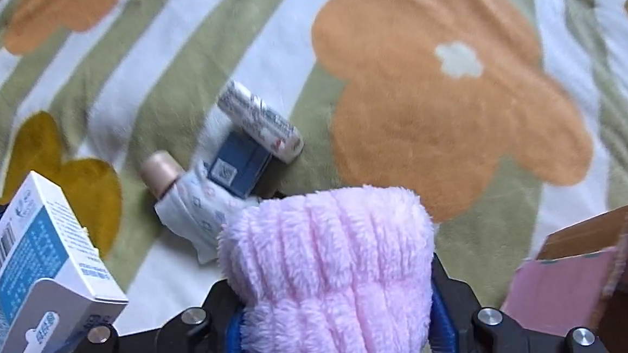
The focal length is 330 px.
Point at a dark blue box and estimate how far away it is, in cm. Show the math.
Location: (241, 167)
Endpoints: (224, 188), (253, 139)
Apparent span = √((253 - 224)² + (188 - 139)²) = 57 px
Physical span ≈ 4.2 cm
Depth = focal length × physical span / apparent span = 330 × 4.2 / 57 = 24.3 cm
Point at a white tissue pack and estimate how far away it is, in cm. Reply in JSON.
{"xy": [260, 120], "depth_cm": 22.7}
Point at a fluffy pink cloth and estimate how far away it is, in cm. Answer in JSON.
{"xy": [332, 286], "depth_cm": 8.4}
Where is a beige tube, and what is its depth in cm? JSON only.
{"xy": [159, 172], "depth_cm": 24.1}
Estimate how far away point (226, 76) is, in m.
0.282
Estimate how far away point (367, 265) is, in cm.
8.6
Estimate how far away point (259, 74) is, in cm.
28.3
